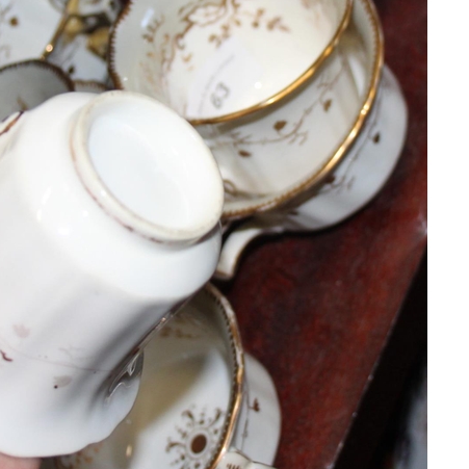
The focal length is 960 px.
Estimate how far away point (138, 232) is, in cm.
18.5
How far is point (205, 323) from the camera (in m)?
0.274
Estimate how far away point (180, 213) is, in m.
0.194
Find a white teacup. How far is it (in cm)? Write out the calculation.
Pixel: (89, 259)
Edge pixels: (36, 456), (133, 94)
Span in the image = √((133 - 36)² + (456 - 94)²) = 375 px
Real span ≈ 7.5 cm
Distance from the camera = focal length · real span / span in the image = 960 · 7.5 / 375 = 19.2 cm
